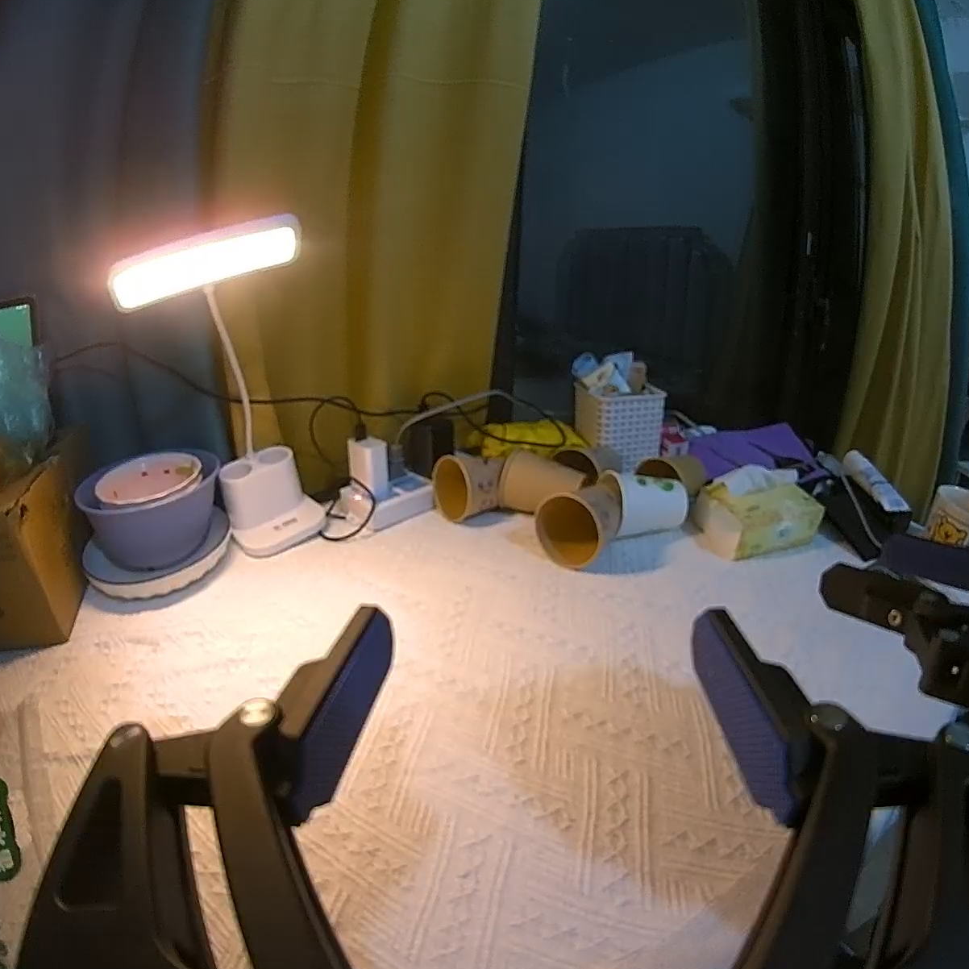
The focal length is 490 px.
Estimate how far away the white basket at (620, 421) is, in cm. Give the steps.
Actual size: about 11.7 cm
Edge pixels: (575, 427), (661, 429)
Size in pixels = sqrt((661 - 575)^2 + (429 - 427)^2) = 86 px
Distance from the camera = focal length * actual size / size in pixels = 490 * 11.7 / 86 = 66.7 cm
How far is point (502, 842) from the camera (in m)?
0.213
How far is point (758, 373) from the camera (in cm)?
116.1
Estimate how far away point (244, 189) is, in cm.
34.4
